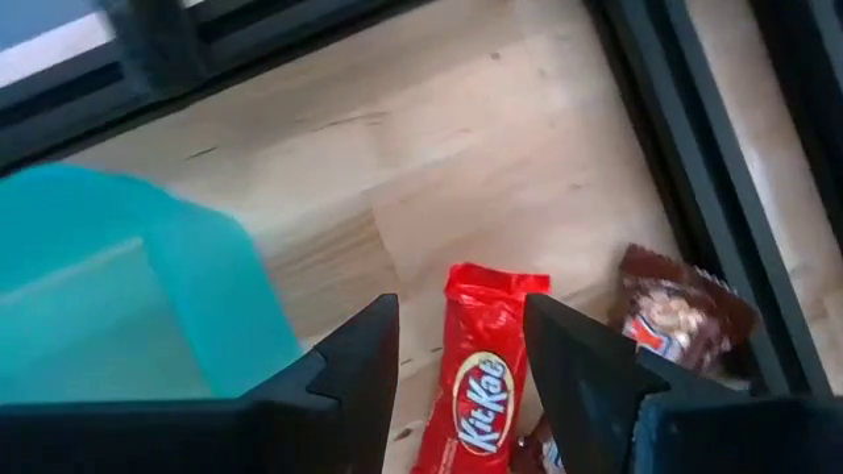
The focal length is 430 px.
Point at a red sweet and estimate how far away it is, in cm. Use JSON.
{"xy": [466, 441], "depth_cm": 15.3}
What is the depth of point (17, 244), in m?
0.158
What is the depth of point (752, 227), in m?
0.141
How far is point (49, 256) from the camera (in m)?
0.159
